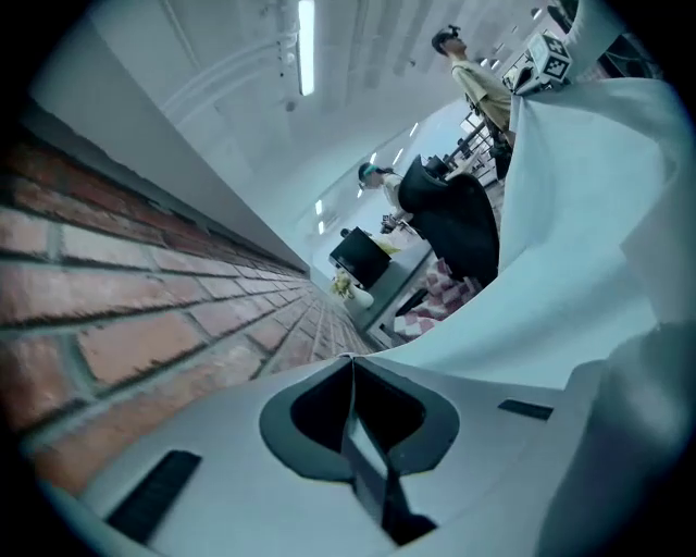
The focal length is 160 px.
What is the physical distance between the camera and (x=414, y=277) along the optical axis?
90.3 cm

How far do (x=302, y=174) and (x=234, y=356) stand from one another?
9.163ft

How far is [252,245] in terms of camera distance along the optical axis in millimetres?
651

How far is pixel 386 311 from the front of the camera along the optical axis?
89.6cm

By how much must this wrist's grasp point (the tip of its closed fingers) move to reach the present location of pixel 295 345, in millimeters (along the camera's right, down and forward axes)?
(-102, 66, 164)

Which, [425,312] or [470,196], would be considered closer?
[470,196]

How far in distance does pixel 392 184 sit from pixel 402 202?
1.972 ft

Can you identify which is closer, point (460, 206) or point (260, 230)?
point (460, 206)

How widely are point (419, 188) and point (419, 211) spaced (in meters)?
0.18

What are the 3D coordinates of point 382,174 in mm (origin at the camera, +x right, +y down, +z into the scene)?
(302, -910, 1276)

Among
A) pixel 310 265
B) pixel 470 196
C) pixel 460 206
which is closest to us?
pixel 470 196

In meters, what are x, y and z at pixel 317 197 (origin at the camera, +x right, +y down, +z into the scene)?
(-0.465, -1.232, 2.314)

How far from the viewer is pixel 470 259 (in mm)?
537

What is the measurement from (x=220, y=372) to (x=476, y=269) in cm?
73.7

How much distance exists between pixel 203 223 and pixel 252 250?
0.34 m

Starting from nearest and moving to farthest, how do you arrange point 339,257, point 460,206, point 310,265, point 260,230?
point 460,206
point 260,230
point 339,257
point 310,265

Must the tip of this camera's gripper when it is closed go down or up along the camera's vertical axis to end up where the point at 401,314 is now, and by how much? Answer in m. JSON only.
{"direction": "down", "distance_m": 0.149}

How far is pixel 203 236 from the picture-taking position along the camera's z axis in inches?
12.48

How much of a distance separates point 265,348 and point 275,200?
2.56 m

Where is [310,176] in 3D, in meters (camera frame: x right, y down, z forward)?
(-0.581, -1.594, 2.291)

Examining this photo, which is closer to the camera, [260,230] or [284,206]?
[260,230]

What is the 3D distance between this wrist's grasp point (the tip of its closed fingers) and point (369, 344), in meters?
0.93

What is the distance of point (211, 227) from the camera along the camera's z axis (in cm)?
38.8

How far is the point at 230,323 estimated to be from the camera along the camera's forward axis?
177 millimetres

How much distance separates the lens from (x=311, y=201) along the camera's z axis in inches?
90.53

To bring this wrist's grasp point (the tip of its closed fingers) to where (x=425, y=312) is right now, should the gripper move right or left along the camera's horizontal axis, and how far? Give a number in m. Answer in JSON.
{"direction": "right", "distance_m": 0.377}

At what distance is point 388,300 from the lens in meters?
0.90
